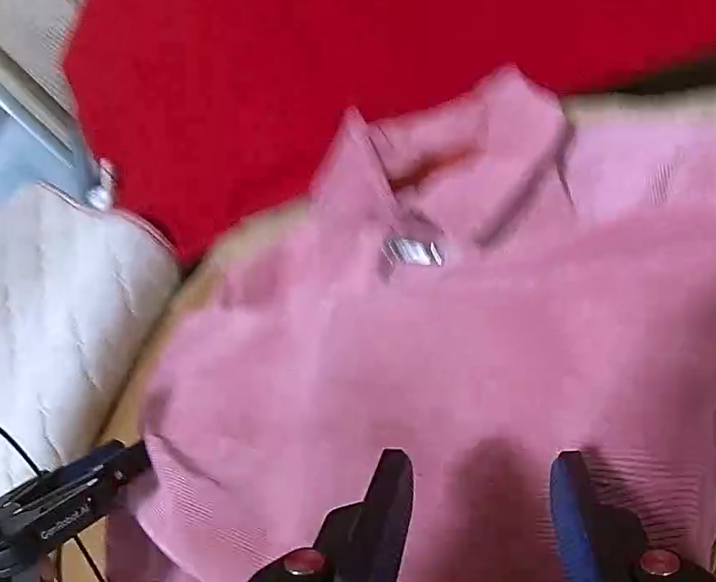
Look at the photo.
**Pixel [182, 29] and pixel [692, 363]: distance (mm)? No need to be exact.**
Around 629 mm

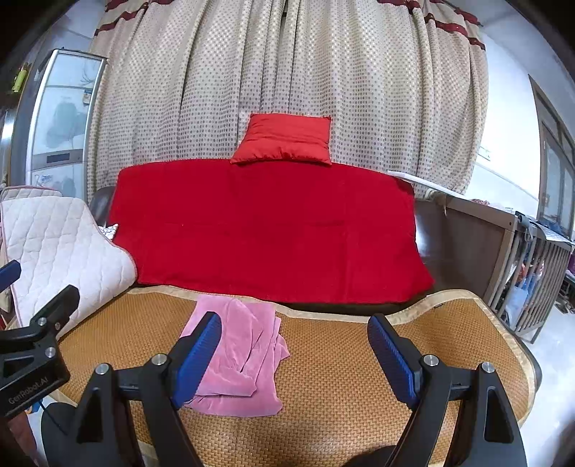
**Pixel [286, 134] and pixel [138, 352]: distance (mm)? No need to be exact.**
Around 970 mm

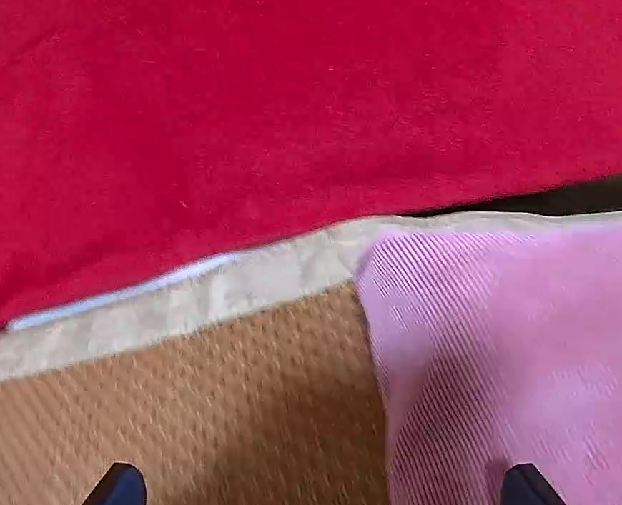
**Pixel [251, 21] and pixel [149, 147]: distance (mm)? No need to be exact.**
Around 122 mm

